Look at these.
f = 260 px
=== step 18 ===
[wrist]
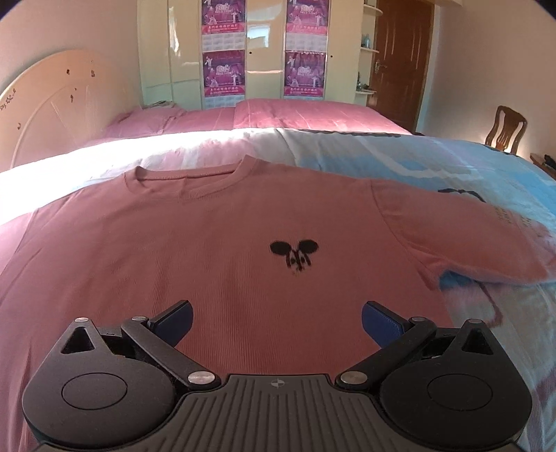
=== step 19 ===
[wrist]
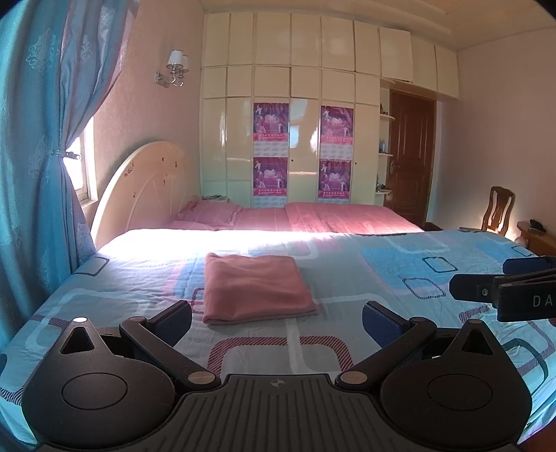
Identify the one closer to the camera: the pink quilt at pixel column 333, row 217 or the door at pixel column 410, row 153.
the pink quilt
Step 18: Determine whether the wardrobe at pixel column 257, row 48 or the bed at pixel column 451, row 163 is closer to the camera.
the bed
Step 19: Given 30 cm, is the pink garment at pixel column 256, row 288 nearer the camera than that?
no
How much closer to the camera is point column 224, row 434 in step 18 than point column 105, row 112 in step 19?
89.2 cm
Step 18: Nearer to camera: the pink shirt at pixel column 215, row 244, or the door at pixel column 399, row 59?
the pink shirt
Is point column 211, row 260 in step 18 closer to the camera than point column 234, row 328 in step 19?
yes
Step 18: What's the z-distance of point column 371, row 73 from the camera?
260.7 cm
